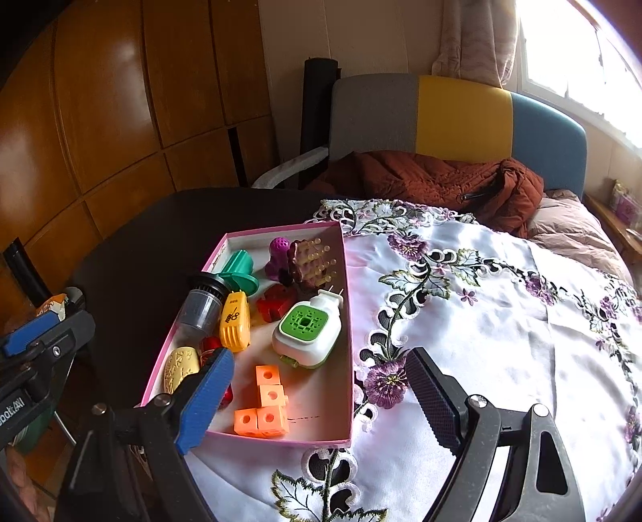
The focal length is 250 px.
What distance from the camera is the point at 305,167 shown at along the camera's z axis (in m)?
0.867

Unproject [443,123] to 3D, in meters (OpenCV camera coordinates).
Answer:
(0.452, -0.576, 0.683)

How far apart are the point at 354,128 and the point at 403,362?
0.957 m

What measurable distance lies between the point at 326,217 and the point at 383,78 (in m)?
0.792

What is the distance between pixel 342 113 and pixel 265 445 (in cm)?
109.6

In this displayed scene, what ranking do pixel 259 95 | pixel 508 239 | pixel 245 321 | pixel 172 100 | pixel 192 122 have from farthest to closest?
pixel 259 95
pixel 192 122
pixel 172 100
pixel 508 239
pixel 245 321

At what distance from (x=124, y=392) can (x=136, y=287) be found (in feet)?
0.699

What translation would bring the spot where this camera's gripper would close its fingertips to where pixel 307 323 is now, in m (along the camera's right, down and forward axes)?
(-0.012, 0.000, 0.083)

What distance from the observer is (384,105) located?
0.761 meters

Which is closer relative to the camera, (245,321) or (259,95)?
(245,321)

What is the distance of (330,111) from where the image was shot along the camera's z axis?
0.882m

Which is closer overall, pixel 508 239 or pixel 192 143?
pixel 508 239

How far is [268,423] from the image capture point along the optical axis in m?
0.161

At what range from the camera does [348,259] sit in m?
0.334

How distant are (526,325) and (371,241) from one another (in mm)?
250

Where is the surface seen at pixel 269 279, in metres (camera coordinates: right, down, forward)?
(-0.064, -0.002, 0.317)

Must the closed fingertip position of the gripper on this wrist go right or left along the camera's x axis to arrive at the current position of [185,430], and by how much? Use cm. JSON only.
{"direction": "left", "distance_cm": 4.4}

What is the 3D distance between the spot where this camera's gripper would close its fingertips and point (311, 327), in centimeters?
7.4

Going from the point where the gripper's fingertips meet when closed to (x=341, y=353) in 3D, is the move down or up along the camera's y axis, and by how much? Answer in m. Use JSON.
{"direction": "down", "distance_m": 0.031}

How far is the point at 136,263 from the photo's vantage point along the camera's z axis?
1.354ft

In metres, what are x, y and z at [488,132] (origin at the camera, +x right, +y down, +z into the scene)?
(0.607, -0.532, 0.608)

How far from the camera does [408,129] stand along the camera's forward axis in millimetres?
761

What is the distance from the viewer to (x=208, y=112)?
0.861 metres

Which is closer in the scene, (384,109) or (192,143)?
(384,109)

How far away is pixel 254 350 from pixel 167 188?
939 mm

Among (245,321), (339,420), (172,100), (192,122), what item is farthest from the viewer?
(192,122)

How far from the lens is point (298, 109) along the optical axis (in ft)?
3.845
